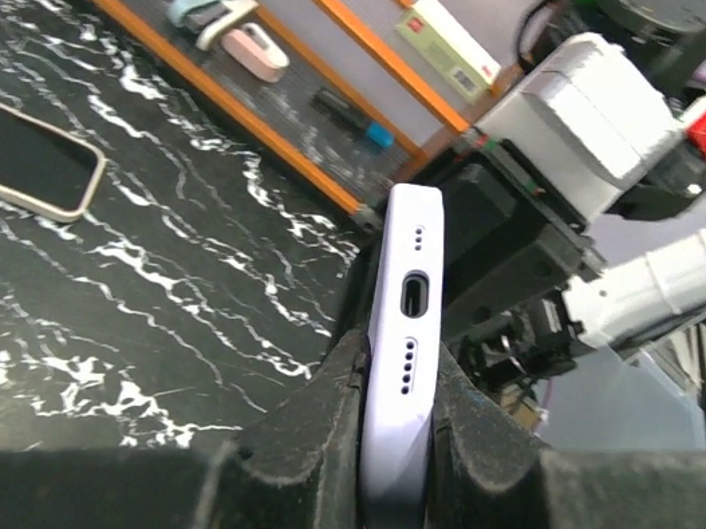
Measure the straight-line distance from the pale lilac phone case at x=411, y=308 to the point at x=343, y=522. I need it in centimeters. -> About 4.5 centimeters.
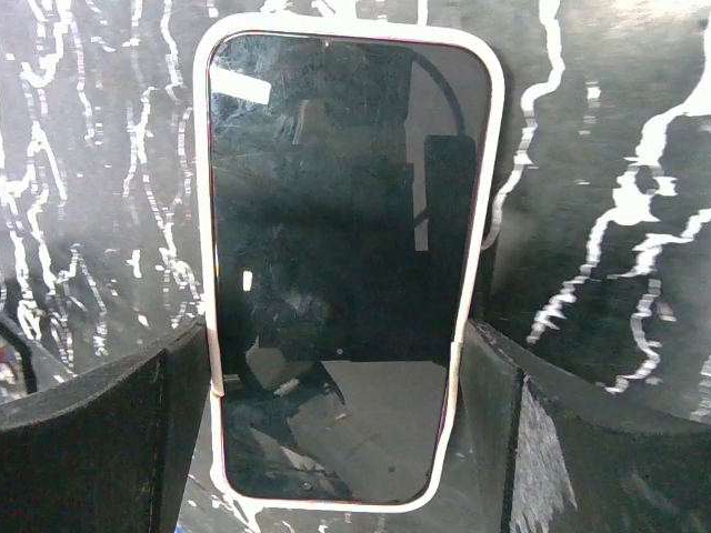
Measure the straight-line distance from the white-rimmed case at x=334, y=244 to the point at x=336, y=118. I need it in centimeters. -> About 3.2 centimeters.
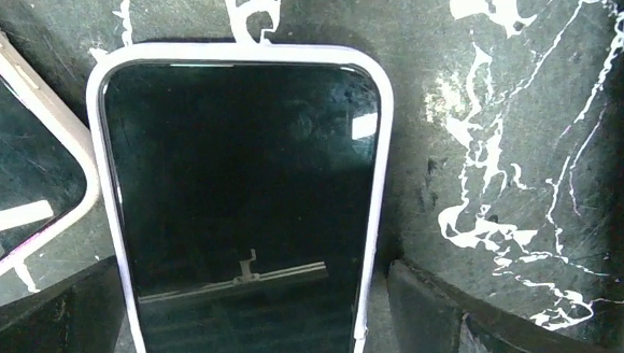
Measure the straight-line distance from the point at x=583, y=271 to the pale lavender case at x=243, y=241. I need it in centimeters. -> About 11.1 centimeters.
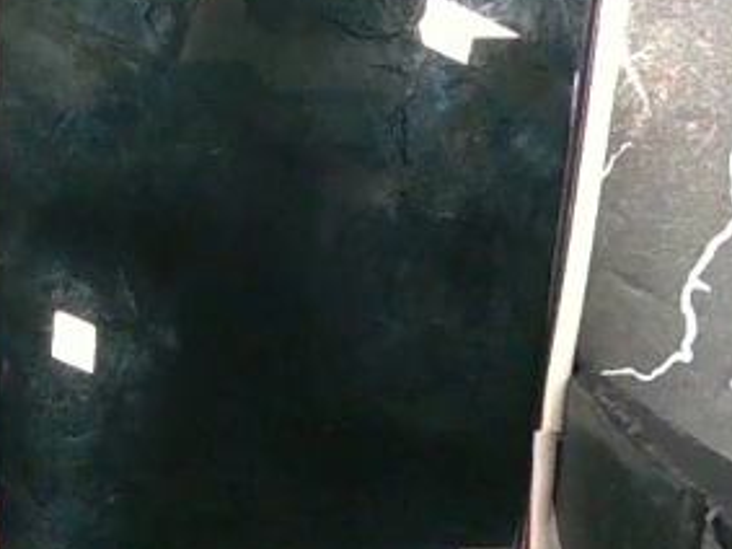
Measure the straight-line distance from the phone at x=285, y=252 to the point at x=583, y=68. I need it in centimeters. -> About 4.0 centimeters.
